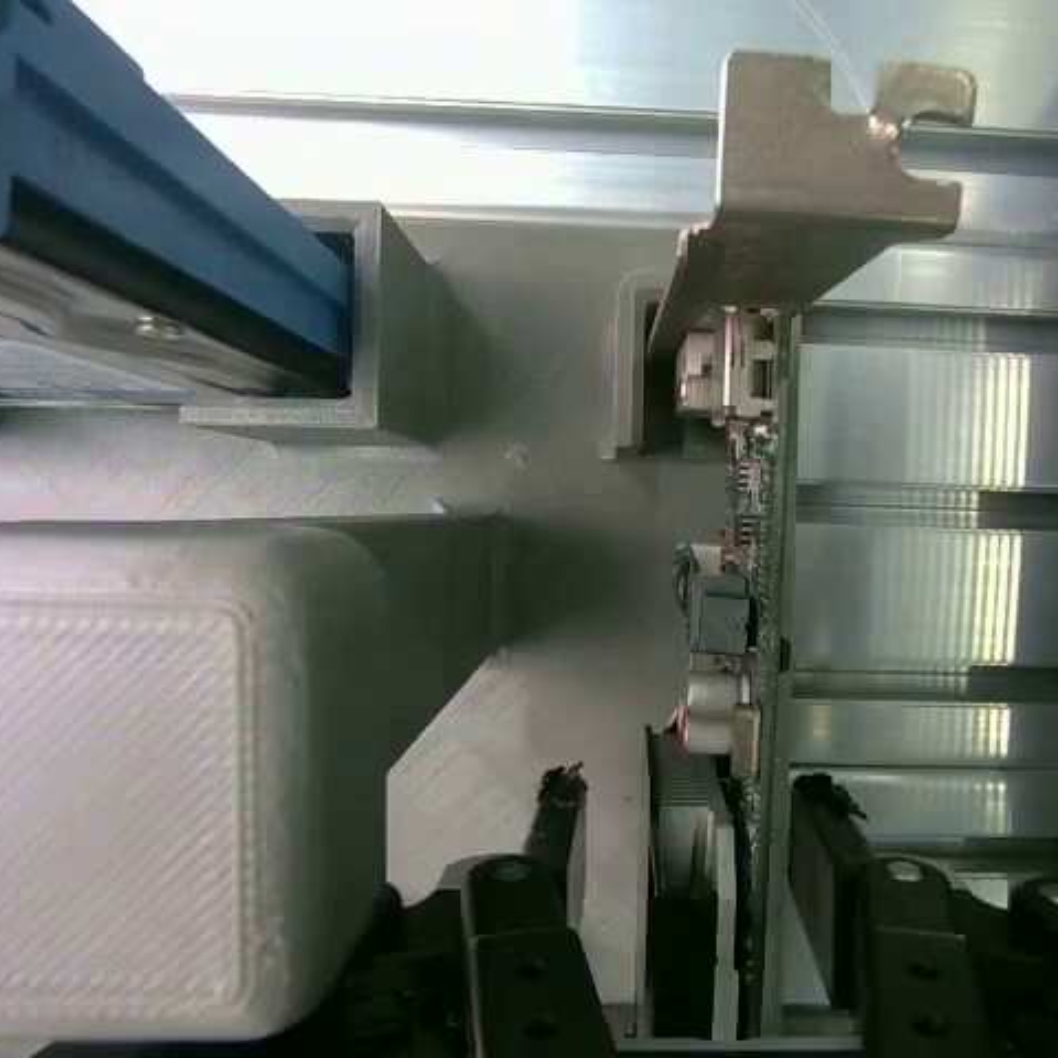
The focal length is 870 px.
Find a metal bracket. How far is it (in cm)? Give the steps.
Position in the image: (814, 188)
Opposite edges: (718, 201), (945, 233)
Size in the image = sqrt((945 - 718)^2 + (233 - 201)^2) = 229 px
Physical size ≈ 1.8 cm
Depth = focal length * physical size / size in the image = 870 * 1.8 / 229 = 6.8 cm
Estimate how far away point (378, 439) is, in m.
0.163
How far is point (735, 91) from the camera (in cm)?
6.5
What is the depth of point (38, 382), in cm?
13.9
